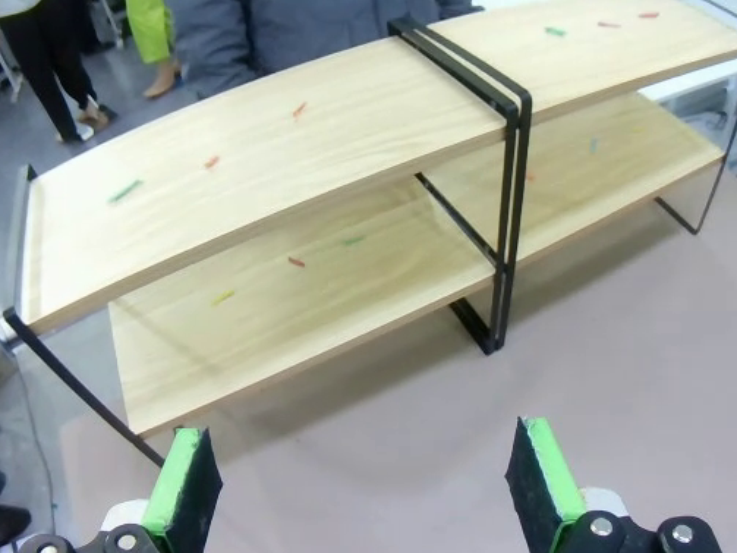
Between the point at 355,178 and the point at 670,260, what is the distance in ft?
1.876

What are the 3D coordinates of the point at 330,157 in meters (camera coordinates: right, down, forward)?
(-0.028, -0.090, 0.395)

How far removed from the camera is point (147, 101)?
7.858 feet

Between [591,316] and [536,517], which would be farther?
[591,316]

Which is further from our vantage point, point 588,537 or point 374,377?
point 374,377

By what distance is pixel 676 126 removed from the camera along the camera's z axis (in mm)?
659

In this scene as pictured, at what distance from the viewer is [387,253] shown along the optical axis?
0.568 meters

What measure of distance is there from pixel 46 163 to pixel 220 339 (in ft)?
7.487

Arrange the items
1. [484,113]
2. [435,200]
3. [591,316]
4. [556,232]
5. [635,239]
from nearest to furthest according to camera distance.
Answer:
[484,113]
[556,232]
[435,200]
[591,316]
[635,239]

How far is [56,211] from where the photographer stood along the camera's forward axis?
40.2 centimetres

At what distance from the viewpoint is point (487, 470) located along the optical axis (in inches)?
22.11

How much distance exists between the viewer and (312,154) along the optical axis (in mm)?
399

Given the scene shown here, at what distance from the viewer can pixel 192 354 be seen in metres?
0.512

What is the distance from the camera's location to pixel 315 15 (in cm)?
58.7

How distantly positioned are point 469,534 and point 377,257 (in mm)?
316

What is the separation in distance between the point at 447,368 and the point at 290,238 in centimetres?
24.8

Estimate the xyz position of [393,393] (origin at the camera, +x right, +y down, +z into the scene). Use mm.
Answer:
(31, 142, 634)

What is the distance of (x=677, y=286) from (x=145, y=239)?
2.256ft

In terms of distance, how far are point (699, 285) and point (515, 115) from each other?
492 millimetres

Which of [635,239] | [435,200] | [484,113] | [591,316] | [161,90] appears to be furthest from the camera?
[161,90]

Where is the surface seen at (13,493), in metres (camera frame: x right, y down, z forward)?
(-1.018, 0.617, 1.198)

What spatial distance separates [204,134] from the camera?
1.434 feet
